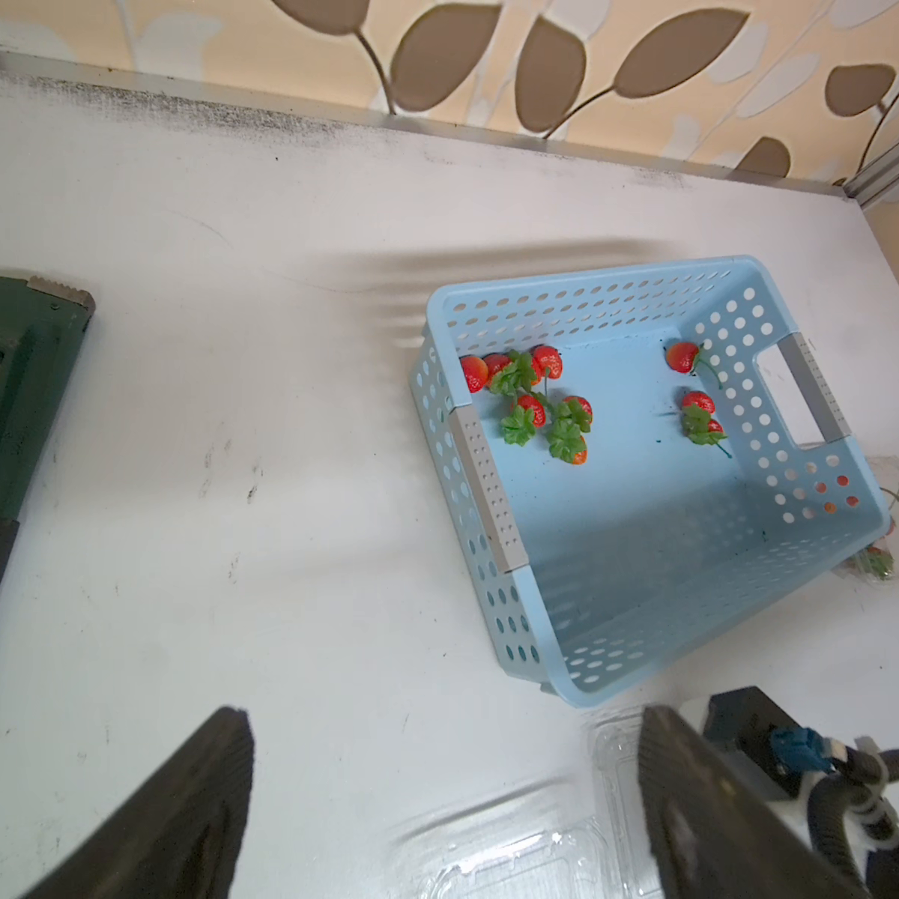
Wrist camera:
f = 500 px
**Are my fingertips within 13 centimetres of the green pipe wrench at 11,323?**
No

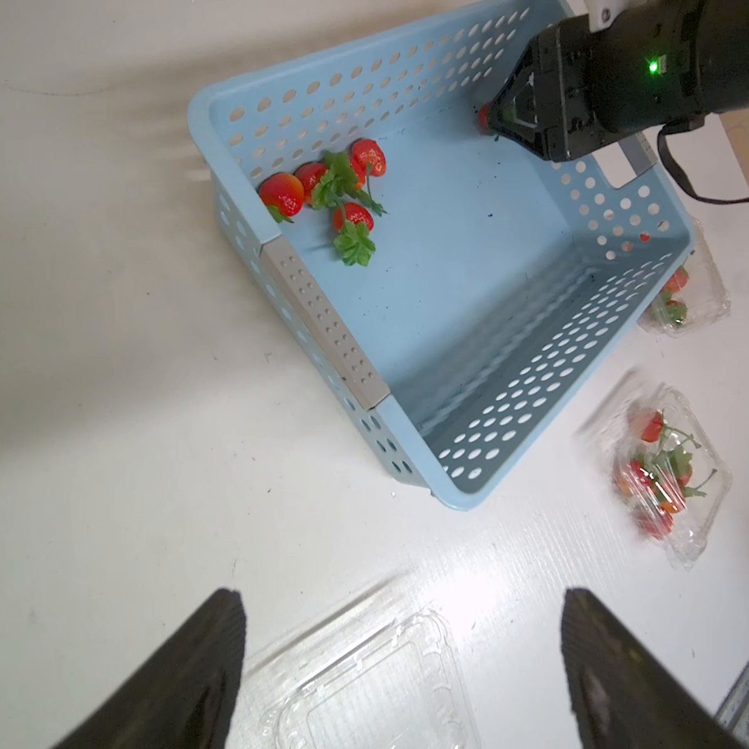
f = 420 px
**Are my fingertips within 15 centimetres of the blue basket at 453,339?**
No

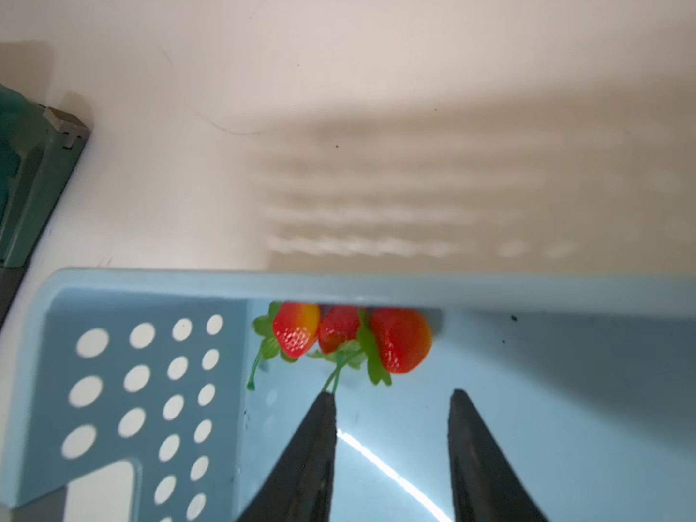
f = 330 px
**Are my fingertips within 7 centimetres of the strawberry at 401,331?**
Yes

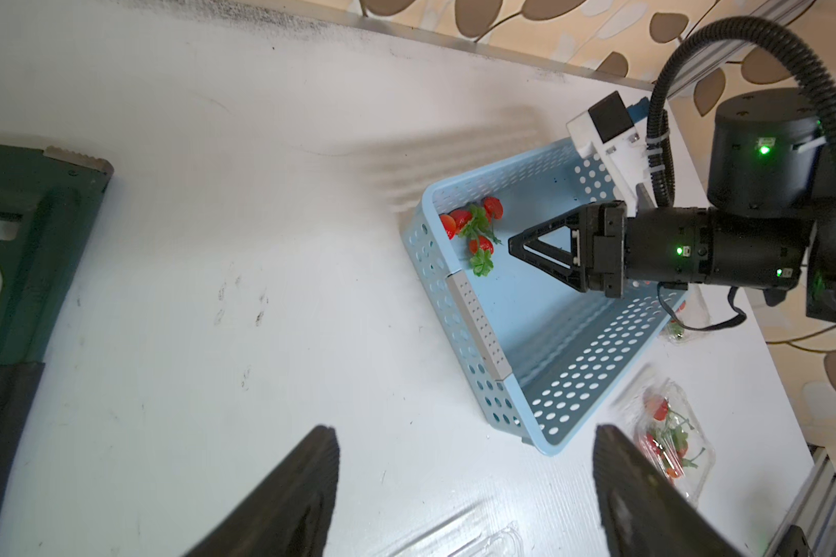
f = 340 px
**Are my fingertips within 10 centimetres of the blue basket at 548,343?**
No

